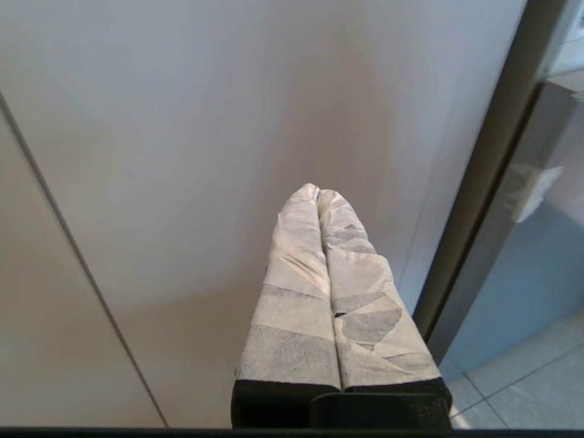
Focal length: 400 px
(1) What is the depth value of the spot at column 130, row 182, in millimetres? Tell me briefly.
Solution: 365 mm.
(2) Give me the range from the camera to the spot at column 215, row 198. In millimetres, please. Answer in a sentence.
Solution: The camera is 420 mm from the spot at column 215, row 198.
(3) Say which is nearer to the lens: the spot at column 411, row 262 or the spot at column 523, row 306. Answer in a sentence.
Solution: That's the spot at column 411, row 262.
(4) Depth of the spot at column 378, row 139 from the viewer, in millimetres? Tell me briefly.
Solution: About 475 mm.
